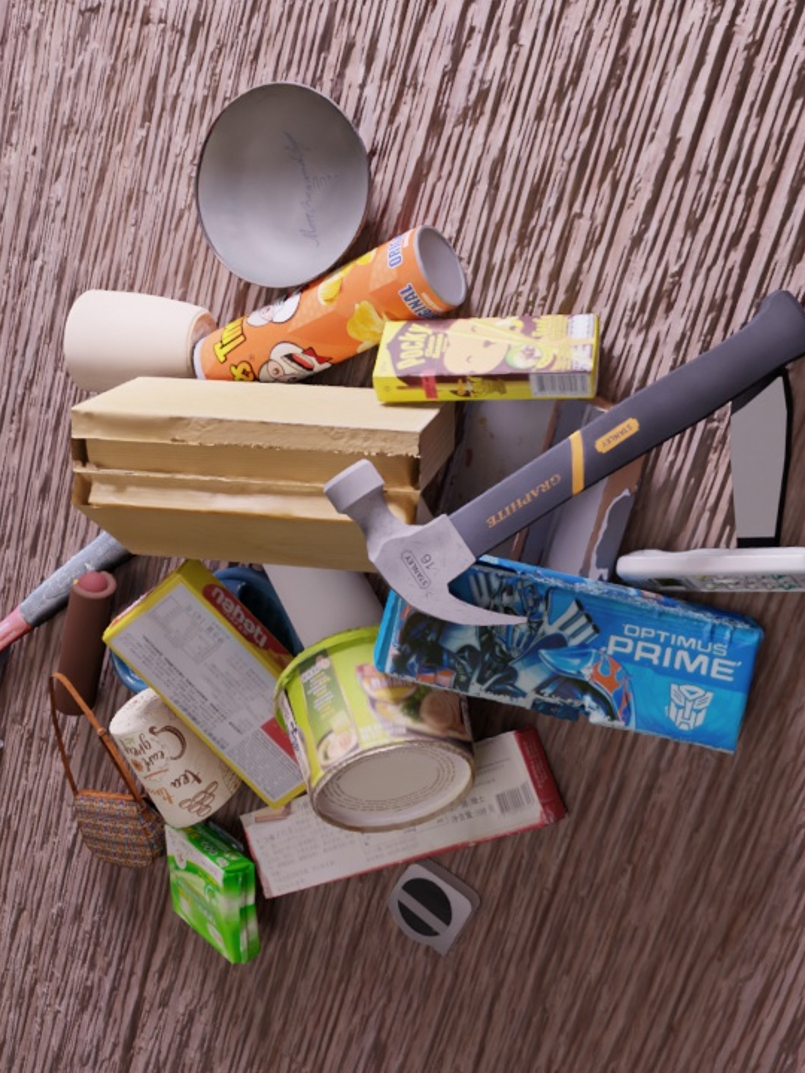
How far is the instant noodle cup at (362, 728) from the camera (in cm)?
97.0
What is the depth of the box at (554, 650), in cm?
89.4
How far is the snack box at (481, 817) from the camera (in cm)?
107.2
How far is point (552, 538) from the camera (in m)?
0.940
